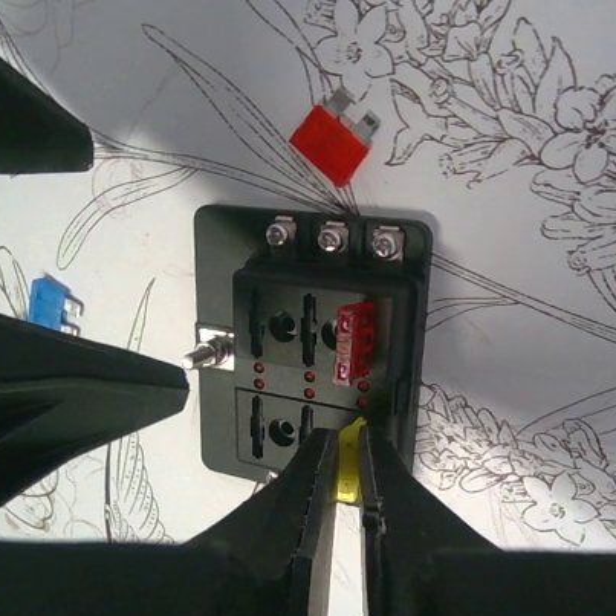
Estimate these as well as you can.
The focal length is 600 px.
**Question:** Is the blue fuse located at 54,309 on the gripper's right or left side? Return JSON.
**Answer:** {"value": "left"}

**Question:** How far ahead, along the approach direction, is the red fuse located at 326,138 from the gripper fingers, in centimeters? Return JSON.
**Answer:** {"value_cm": 6.5}

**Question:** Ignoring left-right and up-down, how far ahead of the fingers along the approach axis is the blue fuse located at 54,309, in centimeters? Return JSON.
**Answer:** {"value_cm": 6.8}

